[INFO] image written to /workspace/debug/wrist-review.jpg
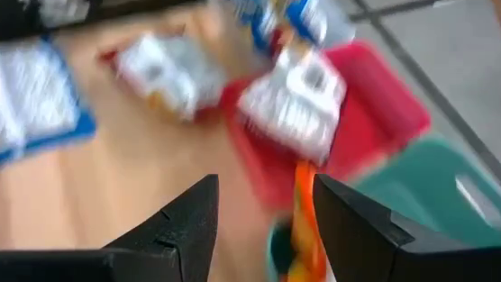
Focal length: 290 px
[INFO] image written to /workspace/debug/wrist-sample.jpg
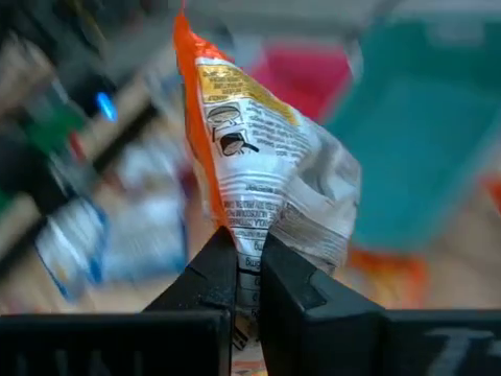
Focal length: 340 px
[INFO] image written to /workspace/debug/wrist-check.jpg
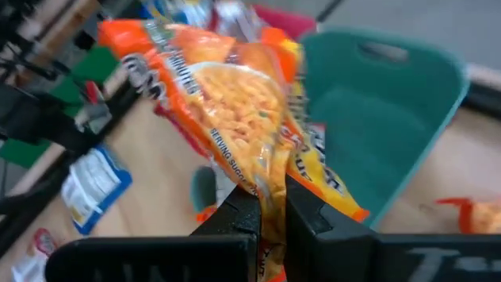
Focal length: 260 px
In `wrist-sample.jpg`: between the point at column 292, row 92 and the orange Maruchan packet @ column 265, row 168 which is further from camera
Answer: the point at column 292, row 92
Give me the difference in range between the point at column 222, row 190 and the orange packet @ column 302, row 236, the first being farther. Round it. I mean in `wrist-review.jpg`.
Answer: roughly 9 centimeters
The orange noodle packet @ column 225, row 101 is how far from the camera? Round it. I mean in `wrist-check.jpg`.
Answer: roughly 10 centimeters
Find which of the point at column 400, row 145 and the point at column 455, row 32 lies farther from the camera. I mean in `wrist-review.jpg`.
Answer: the point at column 455, row 32
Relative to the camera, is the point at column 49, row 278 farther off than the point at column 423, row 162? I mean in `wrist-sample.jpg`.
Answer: yes
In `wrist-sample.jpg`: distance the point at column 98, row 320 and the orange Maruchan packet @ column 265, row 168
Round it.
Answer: roughly 7 centimeters
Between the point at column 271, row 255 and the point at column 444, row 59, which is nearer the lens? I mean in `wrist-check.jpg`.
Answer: the point at column 271, row 255
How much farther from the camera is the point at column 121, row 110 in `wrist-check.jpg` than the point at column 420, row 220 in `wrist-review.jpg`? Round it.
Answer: 20 centimeters
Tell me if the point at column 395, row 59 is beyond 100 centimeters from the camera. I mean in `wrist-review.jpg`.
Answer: yes
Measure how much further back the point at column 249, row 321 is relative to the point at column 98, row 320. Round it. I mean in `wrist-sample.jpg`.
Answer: roughly 6 centimeters
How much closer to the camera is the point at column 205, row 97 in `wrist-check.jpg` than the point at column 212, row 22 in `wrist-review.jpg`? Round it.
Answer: 31 centimeters
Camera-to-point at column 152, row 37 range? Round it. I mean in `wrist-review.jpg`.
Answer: roughly 33 centimeters
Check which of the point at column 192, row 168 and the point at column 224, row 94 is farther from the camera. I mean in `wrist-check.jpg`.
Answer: the point at column 192, row 168
